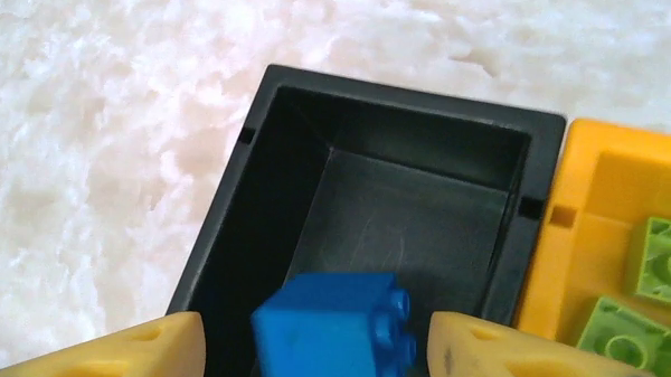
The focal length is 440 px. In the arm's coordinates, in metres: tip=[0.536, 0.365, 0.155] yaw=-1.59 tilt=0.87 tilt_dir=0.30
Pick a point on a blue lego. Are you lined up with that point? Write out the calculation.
Blue lego: at (331, 346)
Going straight down, the gripper lands at: (364, 334)
Error right in the picture ≈ -0.011 m
Error up in the picture ≈ -0.003 m
Picture right, in the arm's axes = (cos(yaw), sin(yaw)) = (cos(-1.59), sin(-1.59)) = (-0.019, -1.000)
Picture up, in the arm's axes = (-sin(yaw), cos(yaw)) = (1.000, -0.019)
Move = error right · picture right + error up · picture up = -0.011 · (-0.019, -1.000) + (-0.003) · (1.000, -0.019) = (-0.003, 0.011) m
New position = tip + move = (0.536, 0.365) + (-0.003, 0.011) = (0.533, 0.376) m
Distance to move = √((-0.003)² + 0.011²) = 0.011 m
Lined up (within 0.02 m)? 0.011 < 0.02, so yes
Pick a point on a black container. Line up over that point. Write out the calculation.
Black container: at (404, 102)
Going straight down, the gripper lands at: (364, 334)
Error right in the picture ≈ 0.016 m
Error up in the picture ≈ 0.083 m
Picture right, in the arm's axes = (cos(yaw), sin(yaw)) = (cos(-1.59), sin(-1.59)) = (-0.019, -1.000)
Picture up, in the arm's axes = (-sin(yaw), cos(yaw)) = (1.000, -0.019)
Move = error right · picture right + error up · picture up = 0.016 · (-0.019, -1.000) + 0.083 · (1.000, -0.019) = (0.083, -0.018) m
New position = tip + move = (0.536, 0.365) + (0.083, -0.018) = (0.619, 0.347) m
Distance to move = √(0.083² + (-0.018)²) = 0.085 m
Lined up before the move (within 0.02 m)? 0.085 ≥ 0.02, so no
